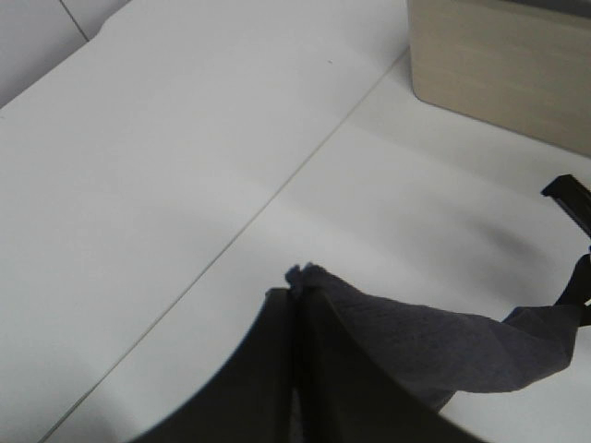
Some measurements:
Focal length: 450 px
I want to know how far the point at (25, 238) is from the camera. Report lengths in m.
I'd say 0.672 m.
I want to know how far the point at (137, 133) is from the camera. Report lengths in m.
I'd say 0.752 m.
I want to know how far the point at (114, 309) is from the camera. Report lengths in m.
I'd say 0.582 m.
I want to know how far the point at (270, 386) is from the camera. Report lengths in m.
I'd say 0.074 m.
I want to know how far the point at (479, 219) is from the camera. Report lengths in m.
I'd say 0.557 m.
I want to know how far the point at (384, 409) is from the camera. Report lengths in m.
I'd say 0.067 m.
